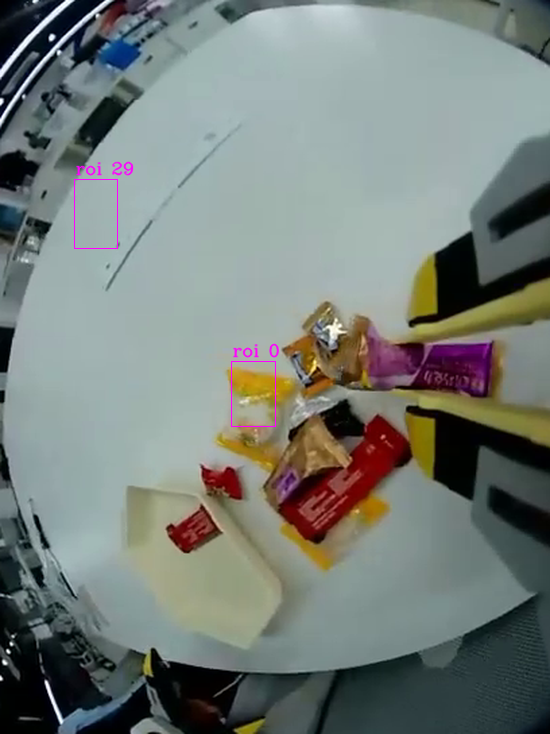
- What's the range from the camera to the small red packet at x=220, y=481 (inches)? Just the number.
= 8.8
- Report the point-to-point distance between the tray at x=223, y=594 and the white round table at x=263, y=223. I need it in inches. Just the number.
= 14.9
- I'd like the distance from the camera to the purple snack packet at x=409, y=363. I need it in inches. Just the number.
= 5.0
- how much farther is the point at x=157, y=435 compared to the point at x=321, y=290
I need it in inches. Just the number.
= 3.1
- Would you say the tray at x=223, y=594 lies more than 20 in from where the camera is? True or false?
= false
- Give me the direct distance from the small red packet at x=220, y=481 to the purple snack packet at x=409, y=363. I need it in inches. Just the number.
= 7.0
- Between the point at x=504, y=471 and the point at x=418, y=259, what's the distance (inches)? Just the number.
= 6.5
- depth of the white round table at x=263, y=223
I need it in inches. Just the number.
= 9.0
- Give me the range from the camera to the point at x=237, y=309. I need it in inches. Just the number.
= 9.3
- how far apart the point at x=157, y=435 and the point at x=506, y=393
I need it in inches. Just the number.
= 12.5
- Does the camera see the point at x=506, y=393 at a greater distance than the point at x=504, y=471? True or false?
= true
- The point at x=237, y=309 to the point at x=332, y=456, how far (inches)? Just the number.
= 5.5
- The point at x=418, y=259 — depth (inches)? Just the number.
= 6.6
